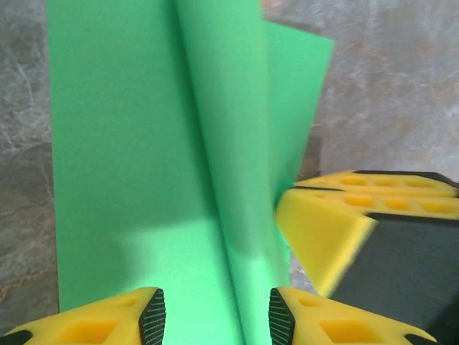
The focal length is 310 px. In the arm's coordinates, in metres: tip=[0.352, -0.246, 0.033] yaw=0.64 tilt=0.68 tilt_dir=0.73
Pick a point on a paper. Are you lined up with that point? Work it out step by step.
Paper: at (138, 156)
Going straight down, the gripper lands at: (178, 267)
Offset right in the picture ≈ -0.010 m
Offset up in the picture ≈ 0.044 m
Picture right, in the arm's axes = (cos(yaw), sin(yaw)) = (cos(0.64), sin(0.64)) = (0.802, 0.597)
Picture up, in the arm's axes = (-sin(yaw), cos(yaw)) = (-0.597, 0.802)
Move = offset right * picture right + offset up * picture up = -0.010 * (0.802, 0.597) + 0.044 * (-0.597, 0.802) = (-0.034, 0.029) m
Target = tip + move = (0.352, -0.246) + (-0.034, 0.029) = (0.318, -0.217) m
Distance to move = sqrt((-0.034)^2 + 0.029^2) = 0.045 m
Lined up (within 0.02 m)? 0.045 >= 0.02, so no
